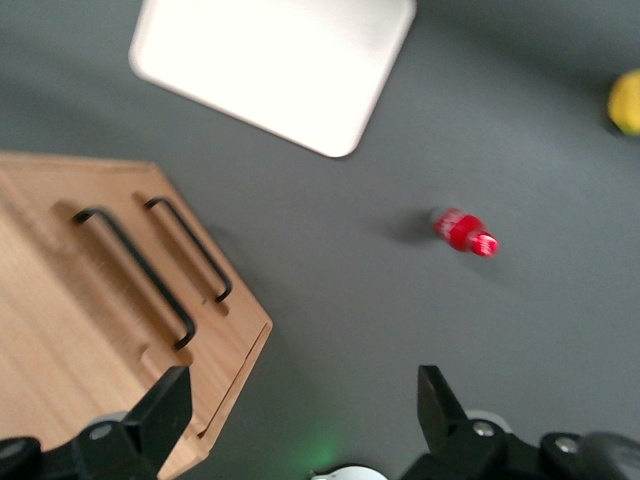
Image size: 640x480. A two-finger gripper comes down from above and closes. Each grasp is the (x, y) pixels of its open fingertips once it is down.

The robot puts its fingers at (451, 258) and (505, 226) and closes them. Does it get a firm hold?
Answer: Yes

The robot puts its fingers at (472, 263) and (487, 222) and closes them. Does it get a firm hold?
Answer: Yes

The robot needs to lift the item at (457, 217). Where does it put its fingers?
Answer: [[454, 258], [498, 221]]

